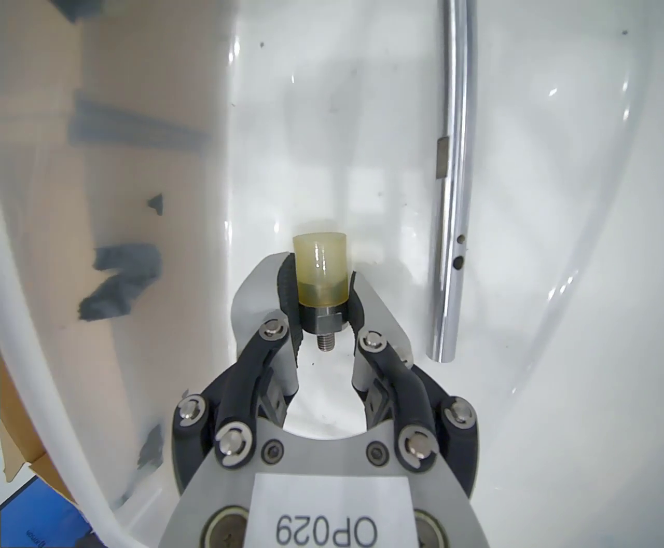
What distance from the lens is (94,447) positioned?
0.323 ft

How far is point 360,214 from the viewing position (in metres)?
0.122

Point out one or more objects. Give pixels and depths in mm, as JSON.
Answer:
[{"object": "long chrome rod", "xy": [453, 176], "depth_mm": 103}, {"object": "yellowish rubber bumper", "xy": [319, 270], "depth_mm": 112}]

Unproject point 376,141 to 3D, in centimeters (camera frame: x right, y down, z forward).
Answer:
(2.4, -6.1, 11.0)

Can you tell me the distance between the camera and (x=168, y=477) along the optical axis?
14.2cm

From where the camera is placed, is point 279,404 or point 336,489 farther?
point 279,404

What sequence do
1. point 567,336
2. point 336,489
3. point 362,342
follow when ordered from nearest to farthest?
1. point 336,489
2. point 362,342
3. point 567,336

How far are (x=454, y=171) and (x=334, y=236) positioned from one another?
5.7 cm

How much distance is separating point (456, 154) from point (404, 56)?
0.151 feet

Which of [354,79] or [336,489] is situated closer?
[336,489]

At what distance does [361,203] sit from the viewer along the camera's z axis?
12.0 centimetres

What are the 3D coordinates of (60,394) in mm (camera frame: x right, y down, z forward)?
(-96, 42, 83)

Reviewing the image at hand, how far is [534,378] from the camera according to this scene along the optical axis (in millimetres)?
126

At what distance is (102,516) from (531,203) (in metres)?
0.247

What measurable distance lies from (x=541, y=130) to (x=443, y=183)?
43mm

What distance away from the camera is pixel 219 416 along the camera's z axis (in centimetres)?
6.6

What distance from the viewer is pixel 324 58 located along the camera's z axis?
0.343 feet

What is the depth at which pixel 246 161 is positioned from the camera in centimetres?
12.8
